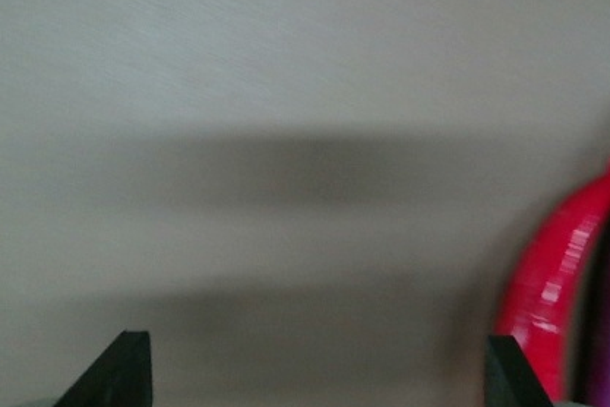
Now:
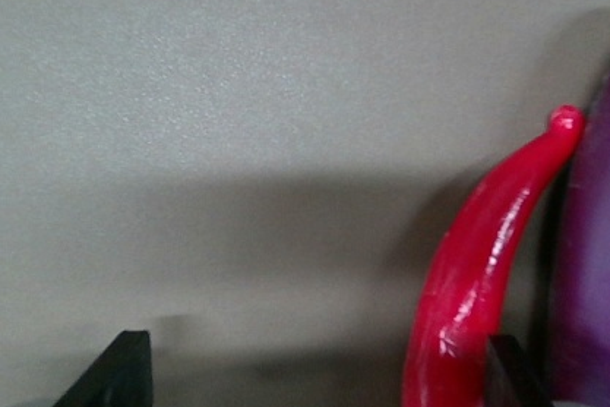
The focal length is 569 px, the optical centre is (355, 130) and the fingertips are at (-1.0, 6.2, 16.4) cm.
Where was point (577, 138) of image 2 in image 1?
out of view
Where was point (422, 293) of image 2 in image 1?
[515, 281]
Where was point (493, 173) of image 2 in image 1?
[567, 201]
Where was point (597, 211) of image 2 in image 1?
out of view
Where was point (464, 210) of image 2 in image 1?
[546, 225]
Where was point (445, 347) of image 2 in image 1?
[533, 321]
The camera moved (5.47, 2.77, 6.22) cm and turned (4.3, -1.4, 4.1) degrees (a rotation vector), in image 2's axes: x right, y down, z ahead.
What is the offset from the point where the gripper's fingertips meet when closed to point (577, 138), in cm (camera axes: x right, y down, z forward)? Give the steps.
In image 1: out of view, so can't triangulate
Estimated depth ≈ 16.5 cm
Right of the camera = (x − centre x) × depth / focal length = (577 − 355) × 16.5 / 569 = 6.4 cm
Down from the camera = (y − centre y) × depth / focal length = (138 − 130) × 16.5 / 569 = 0.2 cm
Offset = (right, down, depth) − fingertips = (6.4, 0.2, 16.5) − (-1.0, 6.2, 16.4) = (7.4, -6.0, 0.1) cm
Would closing now pinch that exact spot? no
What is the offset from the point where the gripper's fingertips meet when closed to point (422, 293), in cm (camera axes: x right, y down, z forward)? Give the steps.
In image 1: (515, 281)
Lens distortion: small
Corrected for the turn = (515, 281) rotated by (-4.3, 1.4, -4.1) degrees = (546, 316)
Parallax in x = 546 − 422 = 124 px
Pixels from centre = 546 − 355 = 191 px
Depth = (focal length × move right − pixels from centre × move ahead) / parallax = (569 × 5.47 − 191 × 6.22) / 124 = (3112.43 − 1188.02) / 124 = 1924.41 / 124 = 15.5 cm
Right of the camera = (x − centre x) × depth / focal length = (422 − 355) × 15.5 / 569 = 1.8 cm
Down from the camera = (y − centre y) × depth / focal length = (293 − 130) × 15.5 / 569 = 4.4 cm
Offset = (right, down, depth) − fingertips = (1.8, 4.4, 15.5) − (-1.0, 6.2, 16.4) = (2.8, -1.8, -0.9) cm
Would closing now pinch that exact spot? maybe
